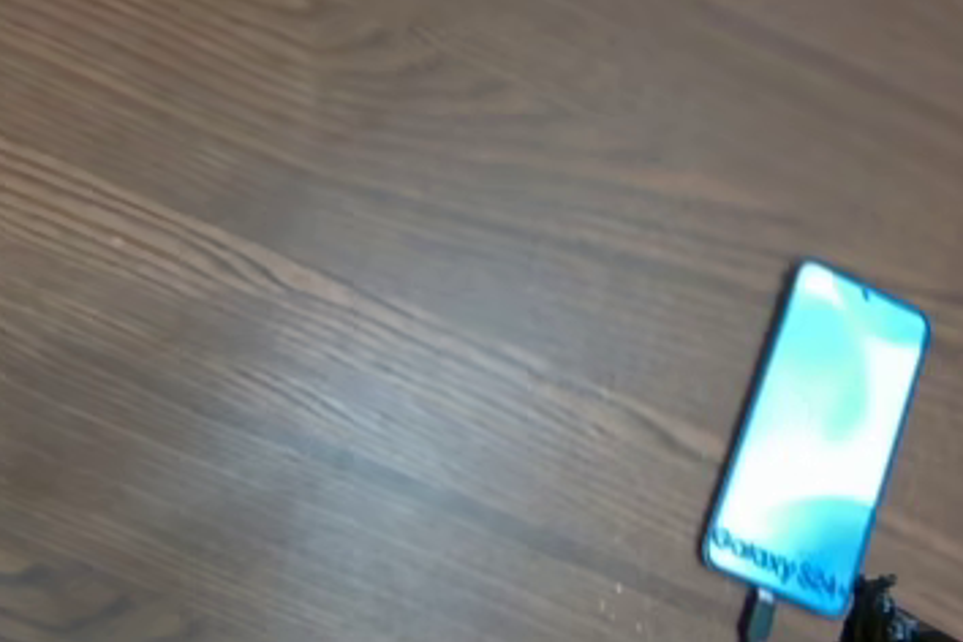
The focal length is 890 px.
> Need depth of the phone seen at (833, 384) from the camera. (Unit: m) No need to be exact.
0.42
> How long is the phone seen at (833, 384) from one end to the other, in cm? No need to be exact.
16
